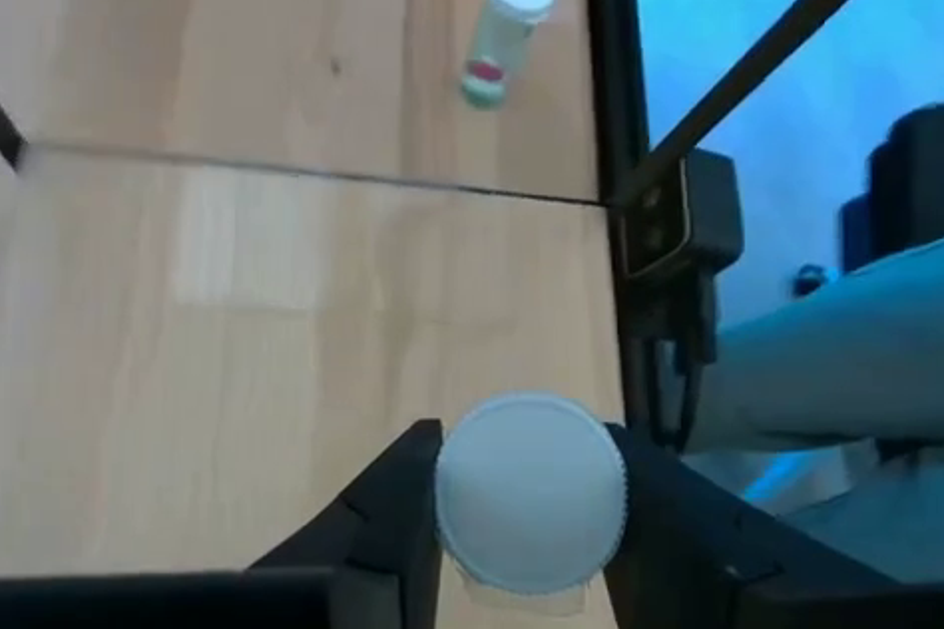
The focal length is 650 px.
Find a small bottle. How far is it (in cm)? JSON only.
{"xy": [494, 24], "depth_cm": 26.2}
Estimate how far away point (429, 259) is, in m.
0.224
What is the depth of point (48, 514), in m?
0.175
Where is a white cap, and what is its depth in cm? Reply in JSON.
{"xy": [530, 470], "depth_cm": 8.8}
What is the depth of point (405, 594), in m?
0.070
